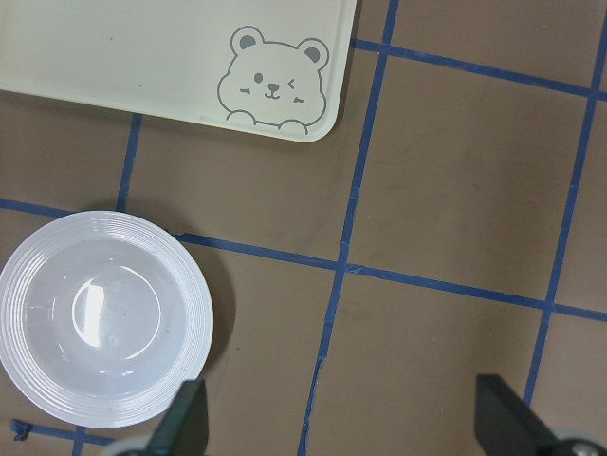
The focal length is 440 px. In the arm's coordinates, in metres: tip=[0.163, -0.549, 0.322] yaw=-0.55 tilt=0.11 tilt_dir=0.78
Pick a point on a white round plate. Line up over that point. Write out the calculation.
White round plate: at (106, 311)
Where the gripper would land: (310, 284)
Offset right in the picture ≈ -0.222 m
Offset up in the picture ≈ -0.023 m
Picture right, in the arm's axes = (cos(yaw), sin(yaw)) = (cos(-0.55), sin(-0.55)) = (0.853, -0.523)
Picture up, in the arm's axes = (-sin(yaw), cos(yaw)) = (0.523, 0.853)
Move = offset right · picture right + offset up · picture up = -0.222 · (0.853, -0.523) + (-0.023) · (0.523, 0.853) = (-0.201, 0.096) m
New position = tip + move = (0.163, -0.549) + (-0.201, 0.096) = (-0.038, -0.453) m
Length of the move = √((-0.201)² + 0.096²) = 0.223 m
Lined up before the move (within 0.02 m)? 0.223 ≥ 0.02, so no
